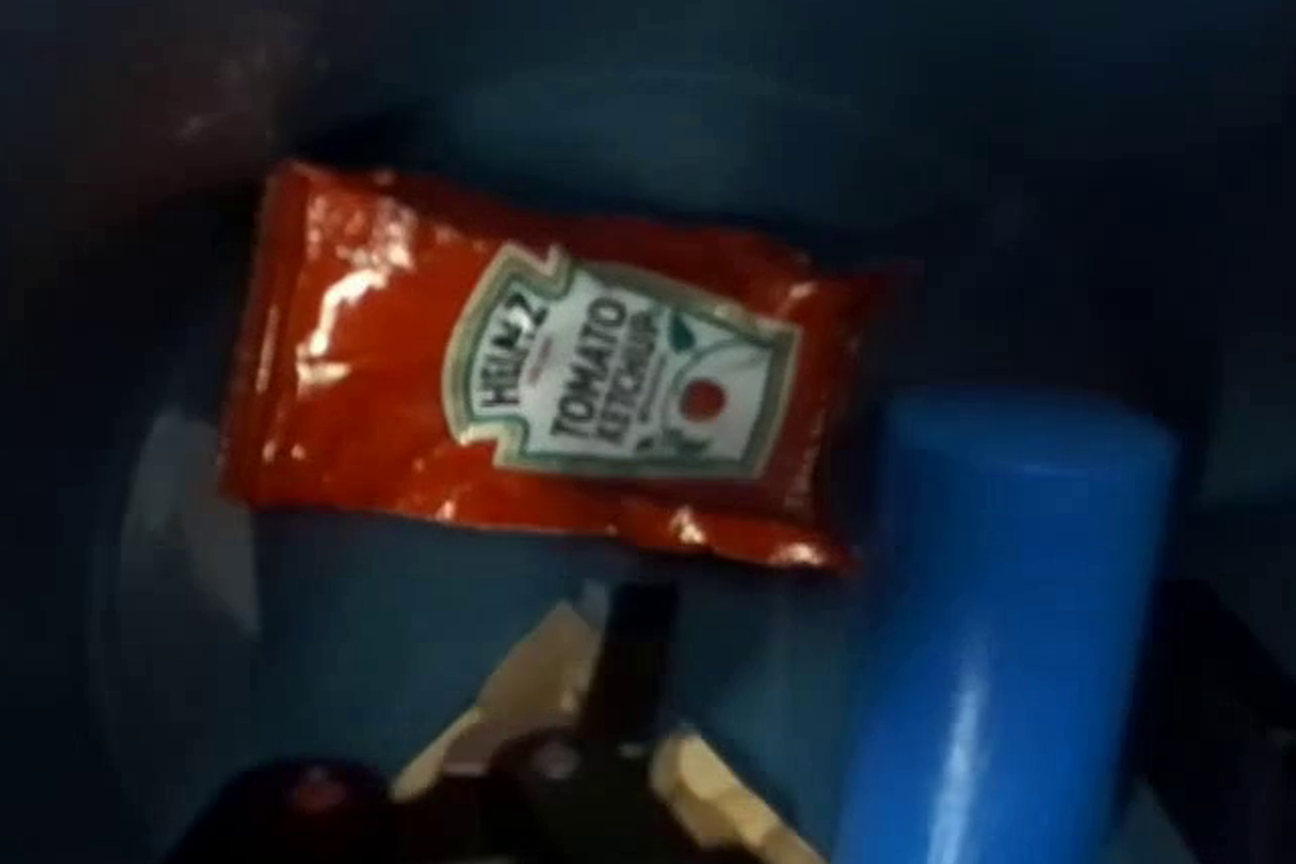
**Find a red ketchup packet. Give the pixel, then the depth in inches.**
<557, 365>, 6 inches

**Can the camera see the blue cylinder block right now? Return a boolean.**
True

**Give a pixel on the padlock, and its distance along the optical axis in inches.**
I can't see the padlock here.

